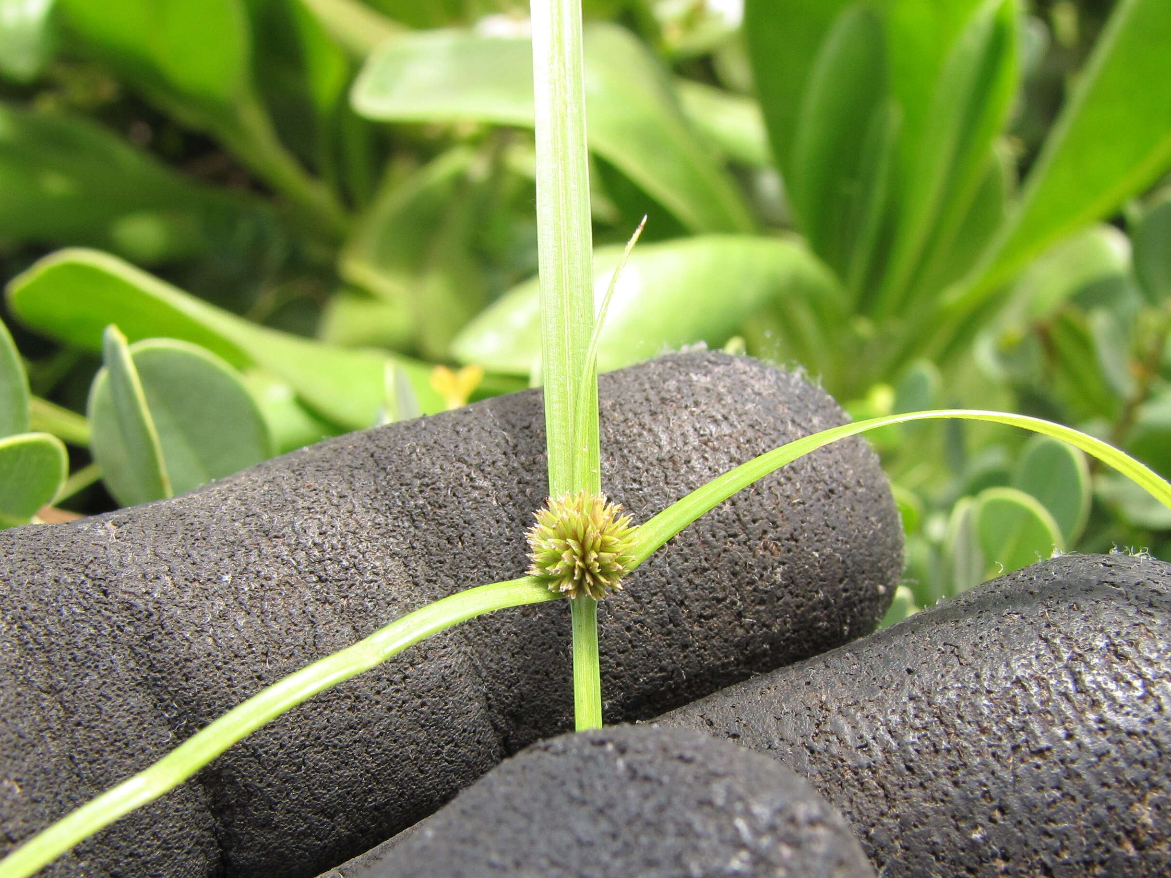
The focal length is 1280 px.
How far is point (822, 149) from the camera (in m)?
0.173
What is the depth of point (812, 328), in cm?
19.1
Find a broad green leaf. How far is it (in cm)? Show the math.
Pixel: (178, 313)
Opposite edges: (17, 278), (440, 407)
Apparent size = √((440 - 17)² + (407 - 278)²) = 442 px
True size ≈ 4.7 cm
Distance from the camera = focal length × true size / apparent size = 1280 × 4.7 / 442 = 13.6 cm
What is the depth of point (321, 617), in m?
0.094
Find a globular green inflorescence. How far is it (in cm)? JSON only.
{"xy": [580, 545], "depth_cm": 8.6}
